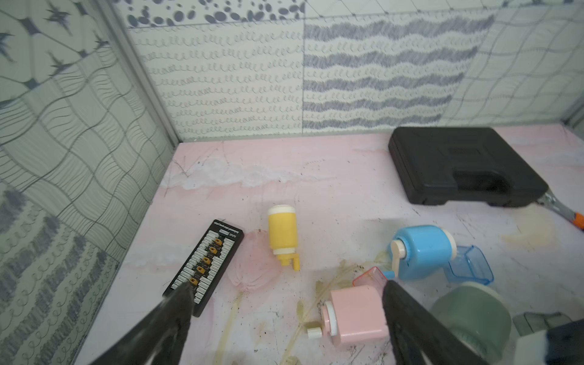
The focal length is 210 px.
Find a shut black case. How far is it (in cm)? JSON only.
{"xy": [464, 168], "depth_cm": 40.9}
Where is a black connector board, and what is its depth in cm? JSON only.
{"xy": [209, 262], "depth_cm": 35.7}
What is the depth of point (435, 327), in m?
0.067
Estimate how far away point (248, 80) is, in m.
0.523
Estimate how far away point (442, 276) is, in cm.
34.3
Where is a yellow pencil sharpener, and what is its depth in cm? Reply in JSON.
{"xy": [282, 236], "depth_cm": 31.6}
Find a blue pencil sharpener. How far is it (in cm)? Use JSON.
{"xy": [424, 253], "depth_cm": 29.0}
